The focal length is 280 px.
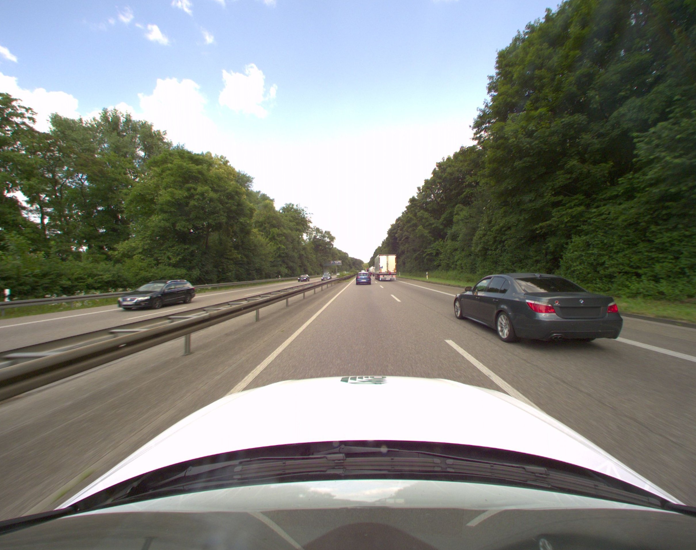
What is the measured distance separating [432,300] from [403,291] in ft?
20.1

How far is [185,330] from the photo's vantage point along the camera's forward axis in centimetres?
551

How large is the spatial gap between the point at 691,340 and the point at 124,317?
18534 millimetres

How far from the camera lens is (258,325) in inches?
354

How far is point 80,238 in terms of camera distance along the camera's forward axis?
42266 millimetres

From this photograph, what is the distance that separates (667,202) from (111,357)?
17527 millimetres

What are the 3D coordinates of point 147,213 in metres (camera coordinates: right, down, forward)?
(-21.61, -6.56, 31.08)

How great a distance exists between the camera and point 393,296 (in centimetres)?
1658

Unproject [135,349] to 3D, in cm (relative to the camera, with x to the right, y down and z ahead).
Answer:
(-317, 111, 435)

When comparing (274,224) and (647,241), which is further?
(274,224)

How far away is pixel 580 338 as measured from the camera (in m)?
4.03

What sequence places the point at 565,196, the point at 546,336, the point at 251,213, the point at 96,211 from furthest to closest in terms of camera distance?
the point at 96,211 > the point at 251,213 > the point at 565,196 > the point at 546,336

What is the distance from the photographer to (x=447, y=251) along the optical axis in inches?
1552

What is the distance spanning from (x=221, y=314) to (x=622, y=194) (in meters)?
17.7

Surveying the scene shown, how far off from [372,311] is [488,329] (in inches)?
176

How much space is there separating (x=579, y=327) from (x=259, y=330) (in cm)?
722

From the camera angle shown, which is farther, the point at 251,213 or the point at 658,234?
the point at 251,213

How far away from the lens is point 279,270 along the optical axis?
58982 mm

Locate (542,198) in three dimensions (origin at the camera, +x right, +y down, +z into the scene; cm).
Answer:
(1135, -438, 1570)

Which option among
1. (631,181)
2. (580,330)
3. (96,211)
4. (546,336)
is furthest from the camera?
(96,211)

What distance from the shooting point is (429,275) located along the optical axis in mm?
45077

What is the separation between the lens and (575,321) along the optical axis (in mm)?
4139

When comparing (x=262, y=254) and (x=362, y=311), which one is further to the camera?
(x=262, y=254)
